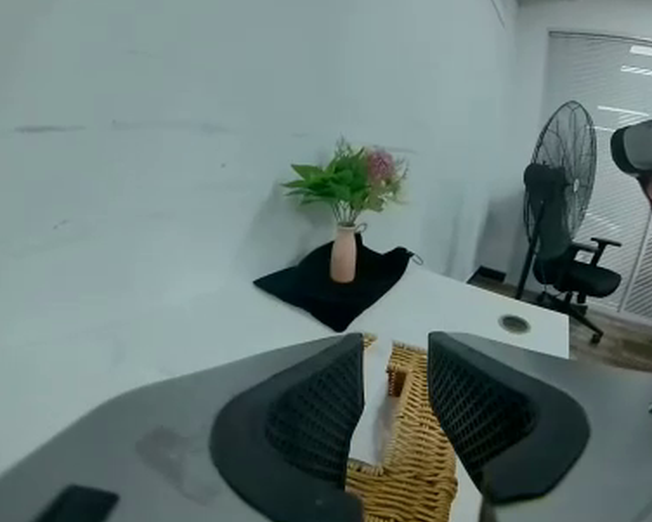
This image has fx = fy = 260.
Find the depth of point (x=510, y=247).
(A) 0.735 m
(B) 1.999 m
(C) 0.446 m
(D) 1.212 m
B

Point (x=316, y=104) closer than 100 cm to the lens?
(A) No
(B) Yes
B

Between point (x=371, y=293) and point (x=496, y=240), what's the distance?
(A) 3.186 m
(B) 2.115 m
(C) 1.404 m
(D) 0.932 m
B

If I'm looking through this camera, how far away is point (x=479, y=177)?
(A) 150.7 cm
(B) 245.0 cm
A

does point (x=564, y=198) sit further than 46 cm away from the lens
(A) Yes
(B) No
A

